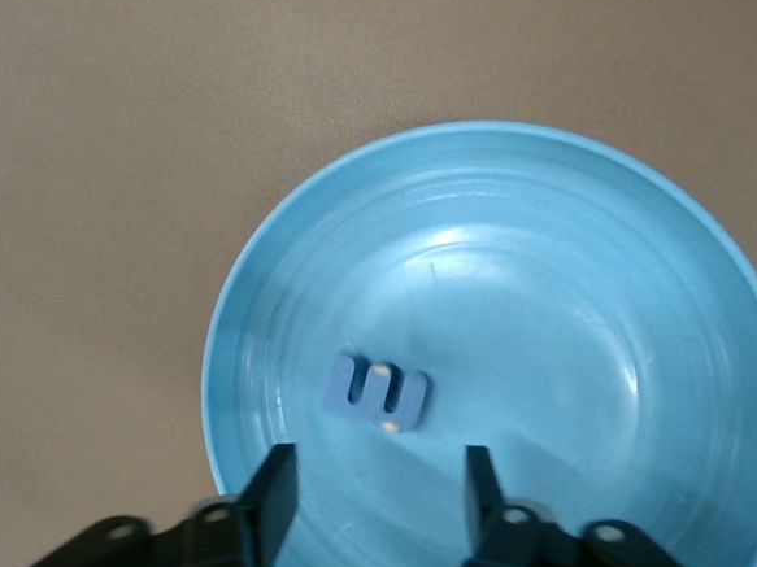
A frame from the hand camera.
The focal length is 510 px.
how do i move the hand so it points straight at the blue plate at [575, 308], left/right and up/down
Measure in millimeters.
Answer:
68 right, then 58 up
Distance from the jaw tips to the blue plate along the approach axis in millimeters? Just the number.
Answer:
18
